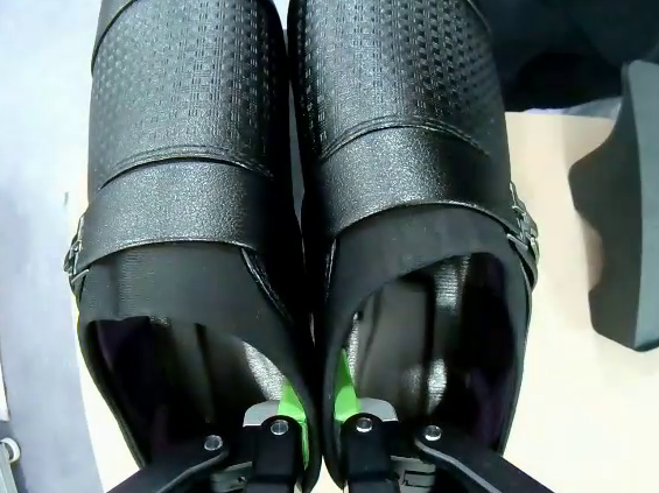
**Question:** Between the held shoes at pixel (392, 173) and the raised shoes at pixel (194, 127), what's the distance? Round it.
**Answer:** Somewhere around 6 cm.

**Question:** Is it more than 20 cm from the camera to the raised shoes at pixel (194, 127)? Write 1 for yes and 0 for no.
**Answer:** 0

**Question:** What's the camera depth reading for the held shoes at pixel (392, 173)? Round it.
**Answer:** I'd say 12 cm.

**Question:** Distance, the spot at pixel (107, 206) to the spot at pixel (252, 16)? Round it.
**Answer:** Looks like 8 cm.

